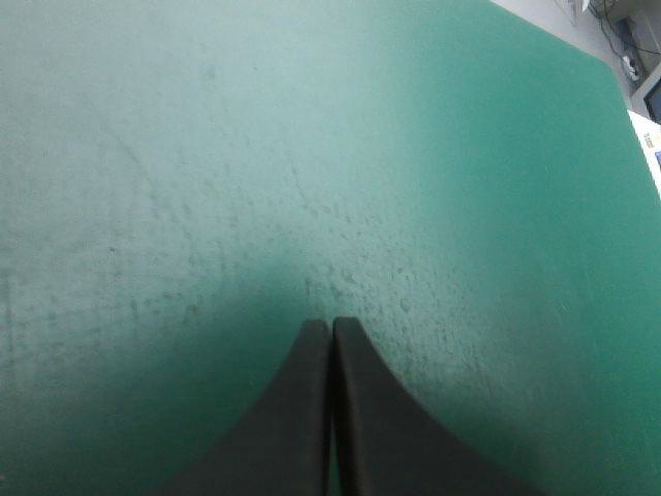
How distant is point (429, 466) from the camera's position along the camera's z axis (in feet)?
0.21

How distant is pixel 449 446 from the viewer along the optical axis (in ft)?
0.22

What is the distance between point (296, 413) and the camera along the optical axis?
78 millimetres

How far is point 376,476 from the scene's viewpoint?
0.06 m

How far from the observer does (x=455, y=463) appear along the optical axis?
0.06 m

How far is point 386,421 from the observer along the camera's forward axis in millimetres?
75

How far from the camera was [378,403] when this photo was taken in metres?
0.08

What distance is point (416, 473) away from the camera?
61mm
